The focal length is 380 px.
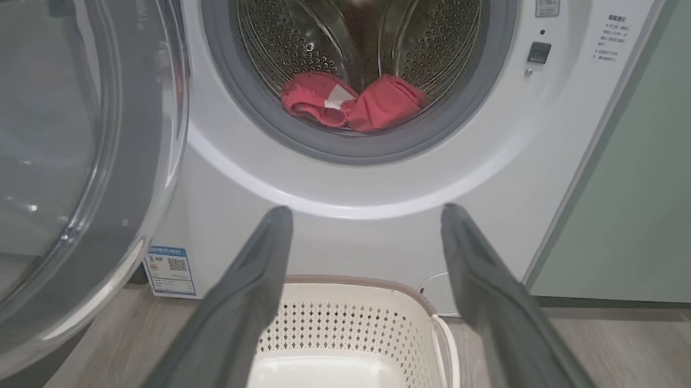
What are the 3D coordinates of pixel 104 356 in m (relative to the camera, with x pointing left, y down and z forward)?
(0.388, 0.262, 0.625)

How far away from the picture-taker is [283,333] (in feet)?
2.03

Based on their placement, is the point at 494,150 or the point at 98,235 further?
the point at 494,150

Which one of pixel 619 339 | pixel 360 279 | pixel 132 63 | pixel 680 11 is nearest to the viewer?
pixel 132 63

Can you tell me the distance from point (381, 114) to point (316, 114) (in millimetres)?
96

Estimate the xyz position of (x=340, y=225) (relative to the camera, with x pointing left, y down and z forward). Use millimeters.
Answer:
(7, 47, 567)

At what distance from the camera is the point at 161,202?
32.4 centimetres

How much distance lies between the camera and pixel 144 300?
72.1 centimetres

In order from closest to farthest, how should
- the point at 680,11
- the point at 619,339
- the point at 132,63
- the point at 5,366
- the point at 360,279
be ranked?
the point at 5,366 < the point at 132,63 < the point at 680,11 < the point at 360,279 < the point at 619,339

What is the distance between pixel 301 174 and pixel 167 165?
0.779 feet

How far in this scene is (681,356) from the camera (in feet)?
2.21

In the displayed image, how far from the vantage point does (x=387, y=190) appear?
54.9 centimetres

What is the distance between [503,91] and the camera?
1.506ft

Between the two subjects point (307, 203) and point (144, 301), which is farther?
point (144, 301)

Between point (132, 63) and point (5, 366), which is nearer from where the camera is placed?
point (5, 366)

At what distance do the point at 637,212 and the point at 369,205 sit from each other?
42.2cm

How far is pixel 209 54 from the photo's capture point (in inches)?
18.04

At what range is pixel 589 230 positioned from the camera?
22.40 inches

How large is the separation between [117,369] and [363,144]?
523mm

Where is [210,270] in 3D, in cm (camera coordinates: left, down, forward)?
(22.1, 12.7, 64.0)

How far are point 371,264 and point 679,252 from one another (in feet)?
1.76

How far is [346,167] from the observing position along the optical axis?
0.54 metres

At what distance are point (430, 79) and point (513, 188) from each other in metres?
0.19
